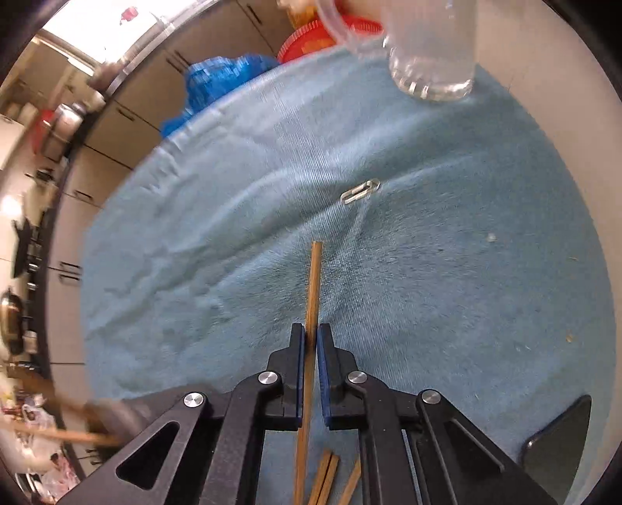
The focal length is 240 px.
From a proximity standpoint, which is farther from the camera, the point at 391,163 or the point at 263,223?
the point at 263,223

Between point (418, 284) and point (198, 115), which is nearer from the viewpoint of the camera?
point (418, 284)

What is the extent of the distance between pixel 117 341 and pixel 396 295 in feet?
1.061

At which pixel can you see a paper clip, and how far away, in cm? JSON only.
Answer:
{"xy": [360, 191], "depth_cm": 14.7}

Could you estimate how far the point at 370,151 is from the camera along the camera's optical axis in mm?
149

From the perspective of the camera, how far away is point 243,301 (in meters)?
0.164

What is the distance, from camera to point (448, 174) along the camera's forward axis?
0.418 ft

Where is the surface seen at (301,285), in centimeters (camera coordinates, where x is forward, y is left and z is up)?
(15.1, 0.3, -1.1)

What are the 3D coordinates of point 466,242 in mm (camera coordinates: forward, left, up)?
(119, -95, 16)

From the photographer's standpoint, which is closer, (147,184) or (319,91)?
(319,91)

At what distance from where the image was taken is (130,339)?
214mm

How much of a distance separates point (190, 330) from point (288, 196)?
13.5 cm

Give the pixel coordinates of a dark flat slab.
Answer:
[560,435]

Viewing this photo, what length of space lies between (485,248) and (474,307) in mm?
36

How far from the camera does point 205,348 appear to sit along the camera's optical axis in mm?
171

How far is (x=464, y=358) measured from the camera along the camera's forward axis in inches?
4.26

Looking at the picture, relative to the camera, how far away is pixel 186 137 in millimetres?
238

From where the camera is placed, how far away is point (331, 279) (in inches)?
5.69

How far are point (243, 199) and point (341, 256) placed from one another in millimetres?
93
